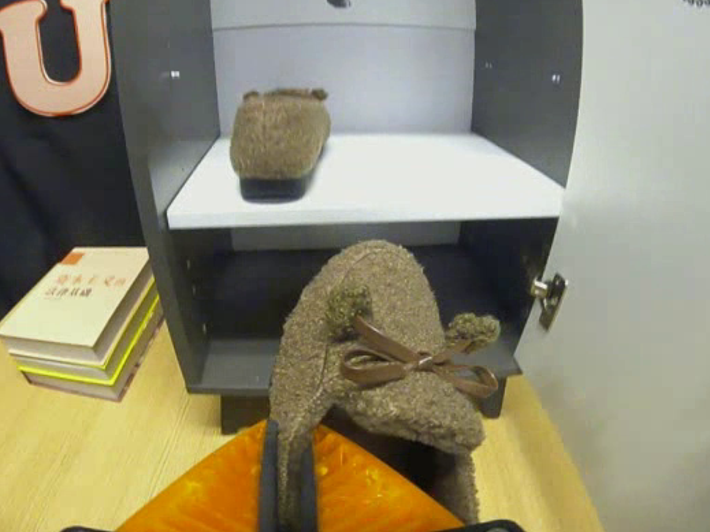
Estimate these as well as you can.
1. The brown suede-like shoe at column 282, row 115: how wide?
7.0 centimeters
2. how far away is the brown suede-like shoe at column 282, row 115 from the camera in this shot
30.7 centimeters
